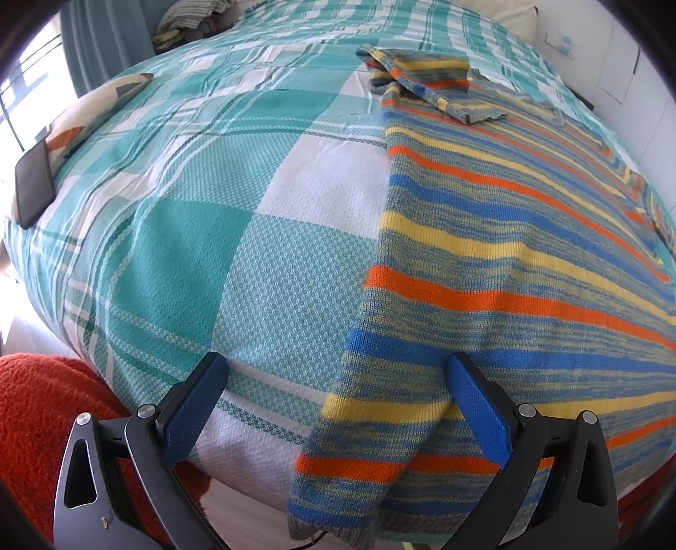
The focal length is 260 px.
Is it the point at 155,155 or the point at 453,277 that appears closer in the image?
the point at 453,277

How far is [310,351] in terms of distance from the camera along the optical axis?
0.322ft

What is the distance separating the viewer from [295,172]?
0.138 metres

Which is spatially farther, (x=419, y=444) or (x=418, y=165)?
(x=418, y=165)

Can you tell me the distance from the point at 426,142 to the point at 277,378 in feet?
0.531

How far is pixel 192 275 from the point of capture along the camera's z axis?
0.363ft

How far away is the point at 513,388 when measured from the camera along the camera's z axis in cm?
8.1

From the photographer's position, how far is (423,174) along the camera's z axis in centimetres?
13.0

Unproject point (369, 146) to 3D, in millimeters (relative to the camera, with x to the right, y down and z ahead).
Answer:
(23, -85, 149)

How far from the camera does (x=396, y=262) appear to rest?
105mm

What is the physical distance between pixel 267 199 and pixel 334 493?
140 millimetres

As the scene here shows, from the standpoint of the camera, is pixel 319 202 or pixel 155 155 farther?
pixel 155 155

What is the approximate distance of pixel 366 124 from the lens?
166mm

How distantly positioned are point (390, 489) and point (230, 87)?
14.45 inches

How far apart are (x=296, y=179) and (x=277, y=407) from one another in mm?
114

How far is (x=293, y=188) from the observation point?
0.431ft

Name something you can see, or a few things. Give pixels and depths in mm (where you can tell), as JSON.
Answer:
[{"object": "striped knit sweater", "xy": [507, 253], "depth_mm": 106}, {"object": "teal checked bedspread", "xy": [203, 253], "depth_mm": 115}, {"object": "orange rug", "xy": [42, 415]}, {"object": "dark phone", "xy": [33, 186]}]

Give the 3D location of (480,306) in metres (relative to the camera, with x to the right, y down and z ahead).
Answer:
(0.061, 0.011, 0.096)
